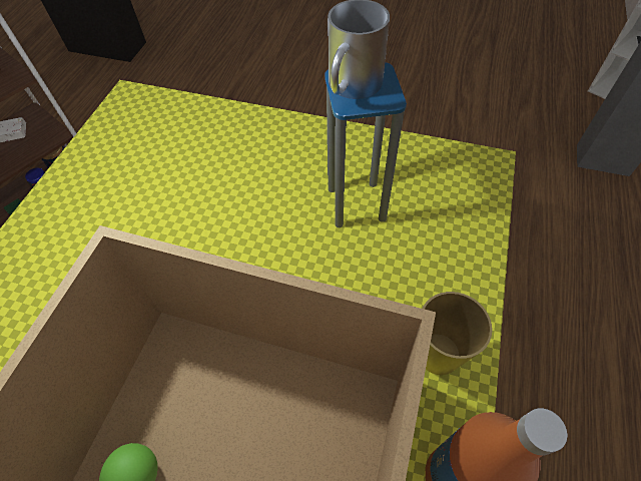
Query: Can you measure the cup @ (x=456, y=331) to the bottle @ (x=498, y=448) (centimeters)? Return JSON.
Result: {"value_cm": 28.1}
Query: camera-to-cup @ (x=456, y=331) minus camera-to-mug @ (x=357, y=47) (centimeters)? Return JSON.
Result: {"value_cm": 12.0}
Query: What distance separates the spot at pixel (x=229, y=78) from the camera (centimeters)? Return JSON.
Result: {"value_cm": 204.9}
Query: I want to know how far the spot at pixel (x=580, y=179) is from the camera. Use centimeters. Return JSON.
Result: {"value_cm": 168.4}
